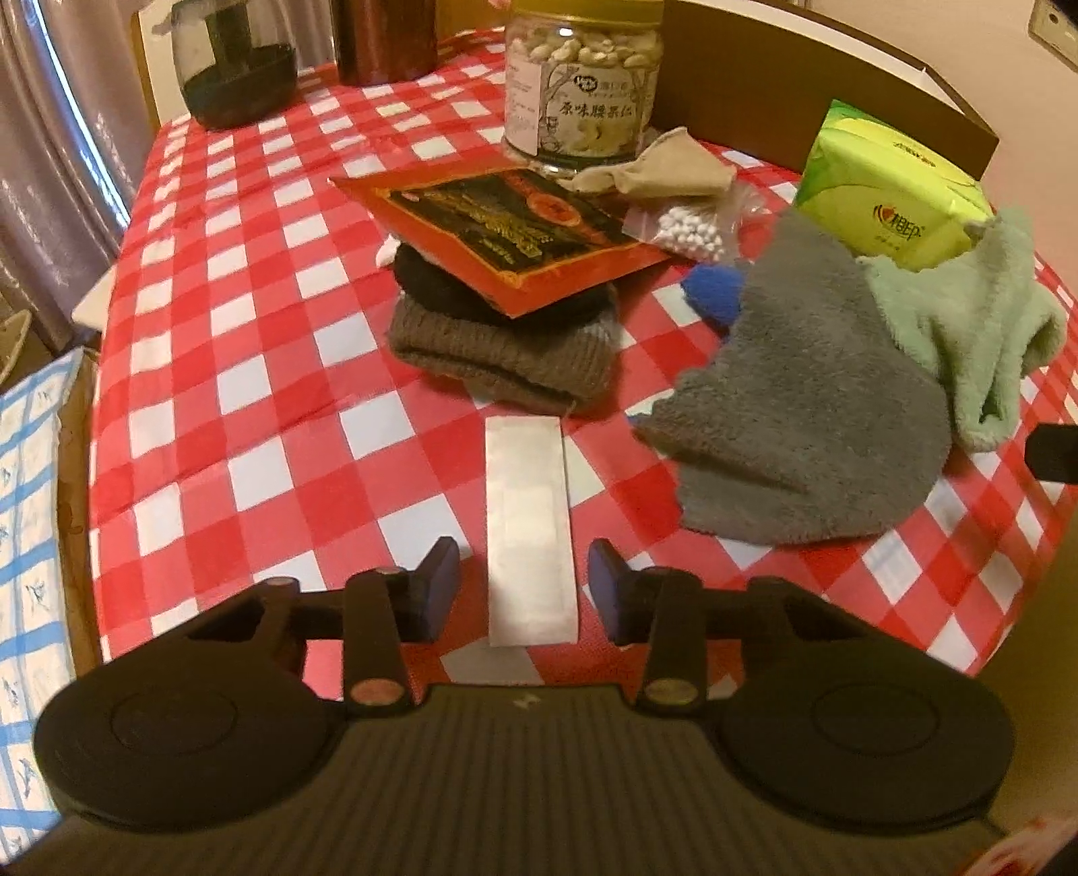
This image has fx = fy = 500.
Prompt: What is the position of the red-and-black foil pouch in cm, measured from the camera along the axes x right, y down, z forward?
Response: (-0.8, -7.7, 19.5)

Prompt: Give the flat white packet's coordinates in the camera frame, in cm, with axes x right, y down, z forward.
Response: (0.2, 3.5, 17.8)

